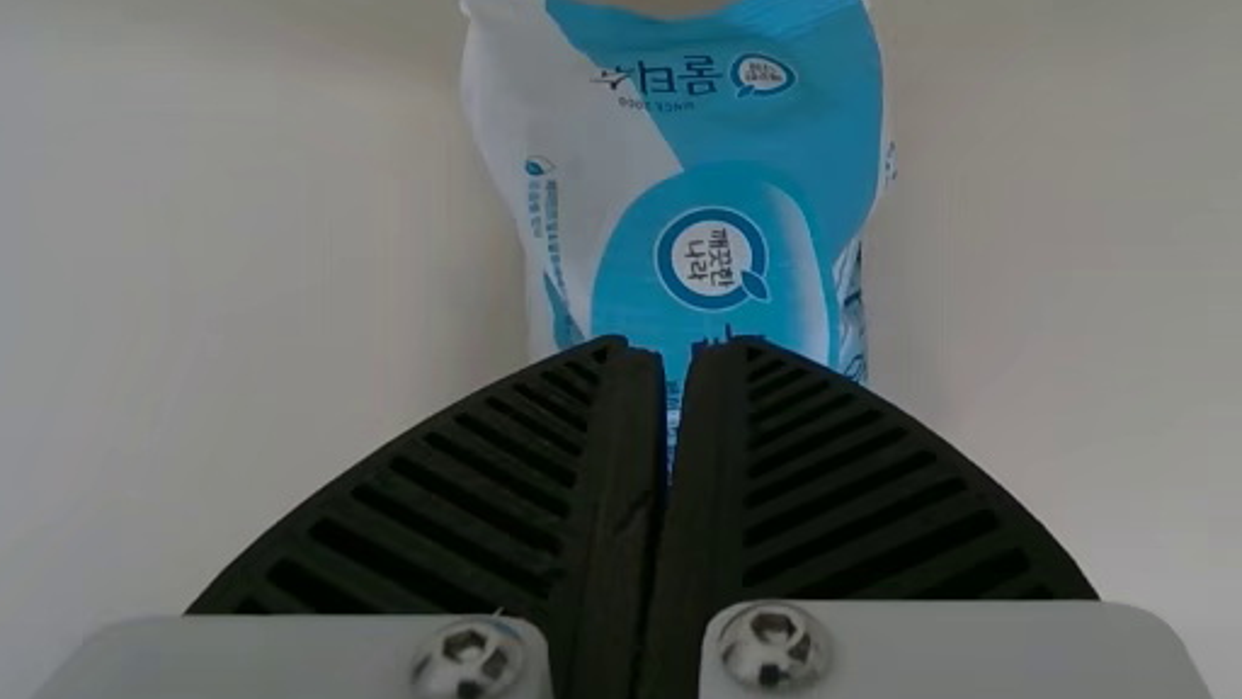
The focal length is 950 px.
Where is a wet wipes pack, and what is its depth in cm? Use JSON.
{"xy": [694, 178], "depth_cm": 16.9}
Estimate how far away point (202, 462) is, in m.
0.219
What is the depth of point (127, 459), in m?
0.218
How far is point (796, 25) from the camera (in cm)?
18.9
